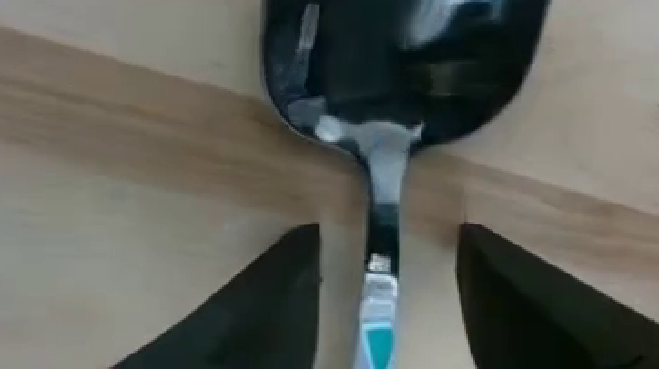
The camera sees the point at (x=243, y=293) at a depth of 78 millimeters.
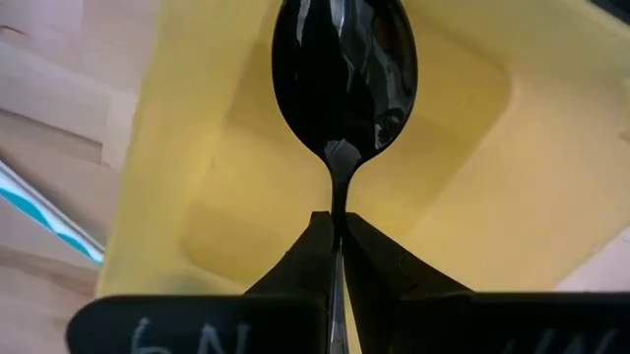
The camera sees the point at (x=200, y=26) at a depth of 132 millimeters.
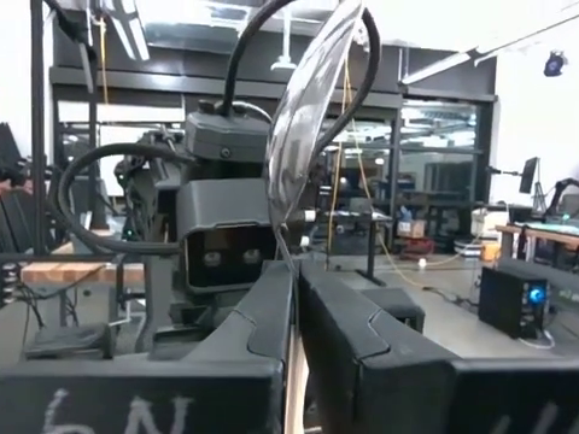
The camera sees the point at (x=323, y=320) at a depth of 77 millimeters.
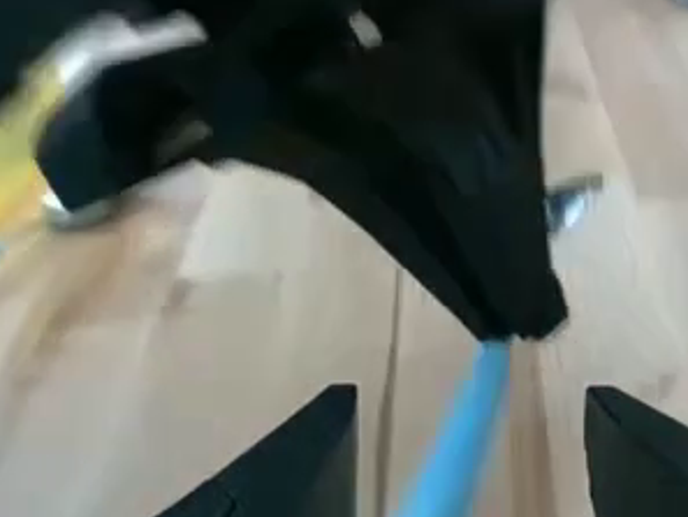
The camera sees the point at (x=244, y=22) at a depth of 142 millimeters.
